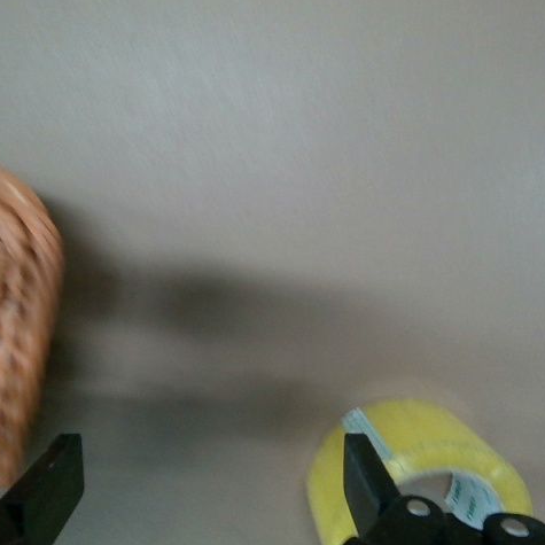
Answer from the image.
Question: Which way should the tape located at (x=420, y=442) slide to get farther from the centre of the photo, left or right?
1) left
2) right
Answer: 2

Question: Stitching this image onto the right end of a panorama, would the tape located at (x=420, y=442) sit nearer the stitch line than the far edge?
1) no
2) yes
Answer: 1

